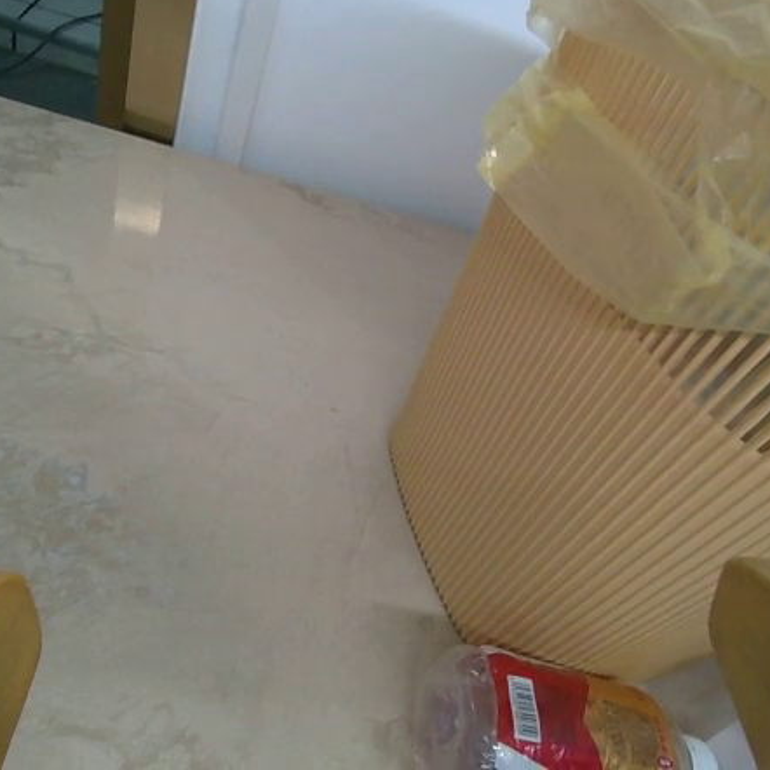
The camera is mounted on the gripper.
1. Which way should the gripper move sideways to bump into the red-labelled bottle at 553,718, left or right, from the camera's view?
right
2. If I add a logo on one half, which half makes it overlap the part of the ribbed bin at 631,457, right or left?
right
